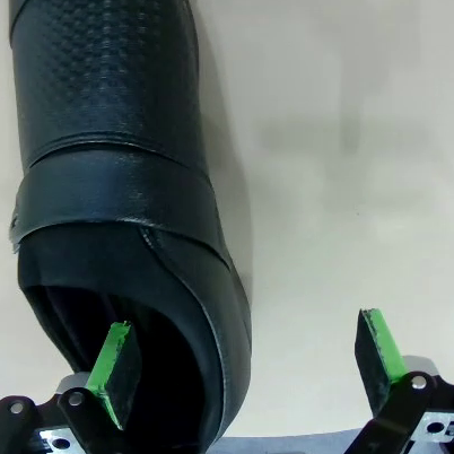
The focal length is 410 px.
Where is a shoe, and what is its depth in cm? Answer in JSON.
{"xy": [107, 118], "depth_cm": 12.0}
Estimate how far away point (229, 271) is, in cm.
15.6
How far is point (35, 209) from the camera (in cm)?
11.7
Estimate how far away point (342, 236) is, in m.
0.199
